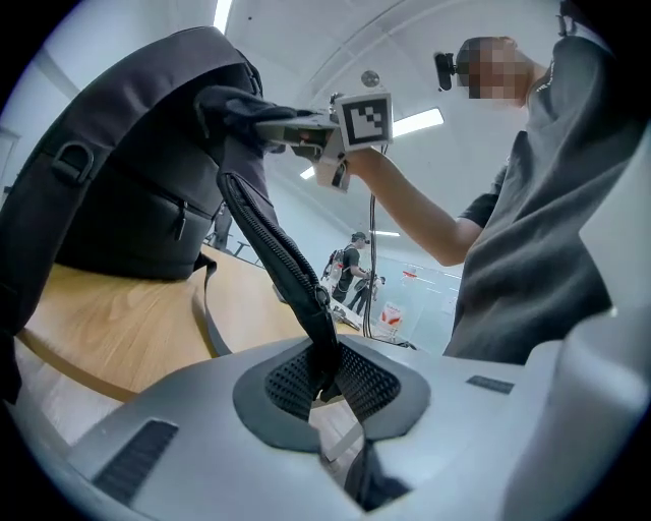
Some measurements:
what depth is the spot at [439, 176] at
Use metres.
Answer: 2.683
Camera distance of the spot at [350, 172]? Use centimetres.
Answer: 23.2
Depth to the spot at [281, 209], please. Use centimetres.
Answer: 466.0
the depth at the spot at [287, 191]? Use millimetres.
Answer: 4651
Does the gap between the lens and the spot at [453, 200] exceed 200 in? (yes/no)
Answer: No.
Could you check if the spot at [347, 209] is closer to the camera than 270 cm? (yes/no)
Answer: No.
